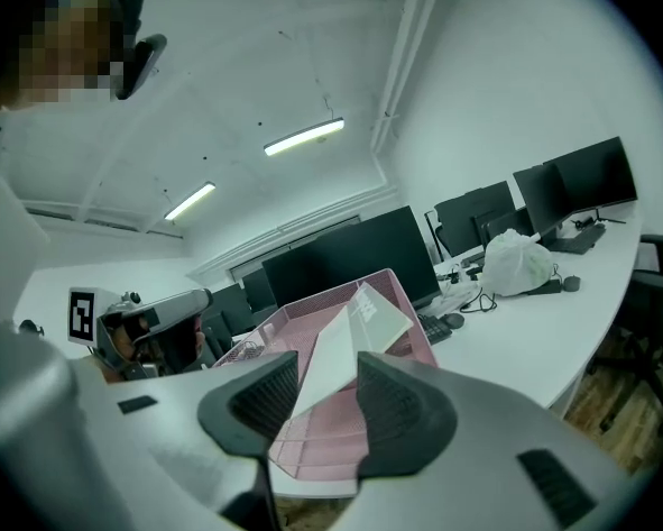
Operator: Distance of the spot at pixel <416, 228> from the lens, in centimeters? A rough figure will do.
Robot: 51
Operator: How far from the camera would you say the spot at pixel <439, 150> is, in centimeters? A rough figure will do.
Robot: 183
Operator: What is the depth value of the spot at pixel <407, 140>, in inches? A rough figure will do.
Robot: 93
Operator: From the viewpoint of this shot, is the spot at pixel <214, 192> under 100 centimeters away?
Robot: no
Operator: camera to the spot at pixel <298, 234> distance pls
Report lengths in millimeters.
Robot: 3578
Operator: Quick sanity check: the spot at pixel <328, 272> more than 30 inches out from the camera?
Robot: no
